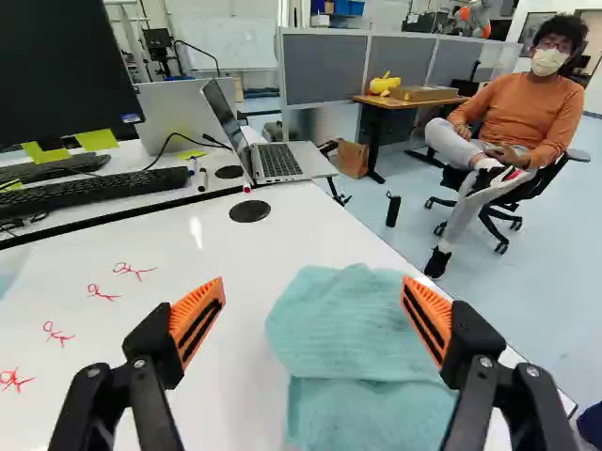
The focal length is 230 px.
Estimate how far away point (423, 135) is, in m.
2.96
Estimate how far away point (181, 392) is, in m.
0.23
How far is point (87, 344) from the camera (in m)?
0.26
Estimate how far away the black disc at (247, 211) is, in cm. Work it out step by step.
True size ≈ 8.9 cm
Endpoints: (229, 211), (270, 211)
Size in pixels = 270 - 229 = 41 px
Depth = focal length · true size / size in pixels = 230 · 8.9 / 41 = 49.9 cm
